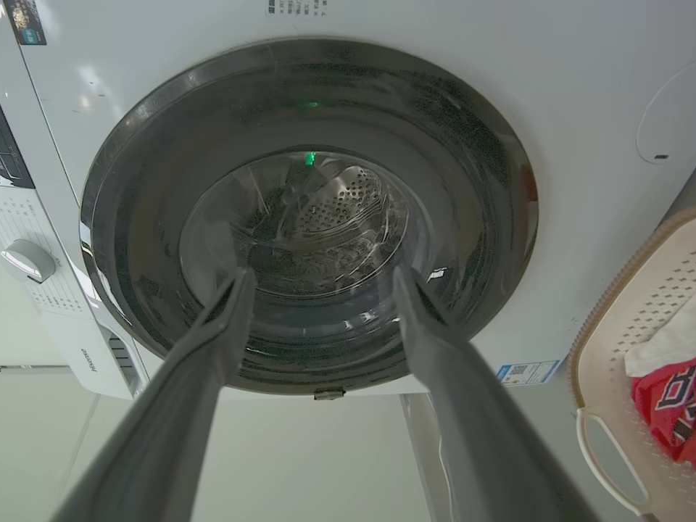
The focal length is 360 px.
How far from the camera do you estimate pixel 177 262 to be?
0.401 m

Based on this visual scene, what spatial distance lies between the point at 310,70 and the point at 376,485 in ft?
4.125

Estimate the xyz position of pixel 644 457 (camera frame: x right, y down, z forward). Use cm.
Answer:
(33.8, 22.4, 42.4)

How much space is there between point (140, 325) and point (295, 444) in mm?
953

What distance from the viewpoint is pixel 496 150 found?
33.4 centimetres

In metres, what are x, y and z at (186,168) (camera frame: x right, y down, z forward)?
(-0.146, -0.084, 0.311)

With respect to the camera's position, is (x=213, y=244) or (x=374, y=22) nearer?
(x=374, y=22)

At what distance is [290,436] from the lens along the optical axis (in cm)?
121.9

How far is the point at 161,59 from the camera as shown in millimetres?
285

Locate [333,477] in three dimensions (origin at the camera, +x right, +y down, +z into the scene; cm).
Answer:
(-4.8, 70.0, 116.0)

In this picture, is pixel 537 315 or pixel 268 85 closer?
pixel 268 85

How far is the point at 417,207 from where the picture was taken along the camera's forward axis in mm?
411

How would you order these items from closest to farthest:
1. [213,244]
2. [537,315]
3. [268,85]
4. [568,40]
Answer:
[268,85] → [568,40] → [213,244] → [537,315]

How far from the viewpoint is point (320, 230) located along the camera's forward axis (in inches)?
18.37

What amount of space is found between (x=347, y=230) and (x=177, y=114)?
0.830 ft

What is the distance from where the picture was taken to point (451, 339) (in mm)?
83

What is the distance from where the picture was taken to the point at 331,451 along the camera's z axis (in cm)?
121.1

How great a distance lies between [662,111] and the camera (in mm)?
386

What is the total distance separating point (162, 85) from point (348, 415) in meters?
1.270

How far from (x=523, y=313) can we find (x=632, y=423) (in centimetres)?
18.2

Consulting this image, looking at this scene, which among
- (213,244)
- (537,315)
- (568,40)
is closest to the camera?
(568,40)

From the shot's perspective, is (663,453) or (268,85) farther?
(663,453)

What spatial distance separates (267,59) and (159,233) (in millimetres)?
210
